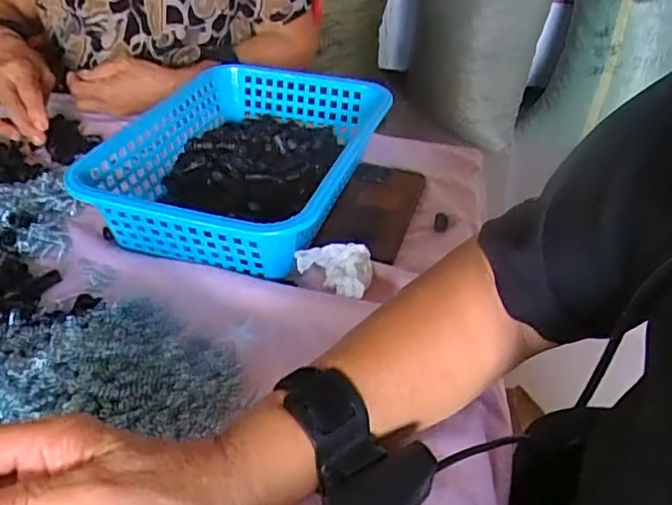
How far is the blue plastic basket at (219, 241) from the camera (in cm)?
58.5
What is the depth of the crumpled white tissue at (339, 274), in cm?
49.6
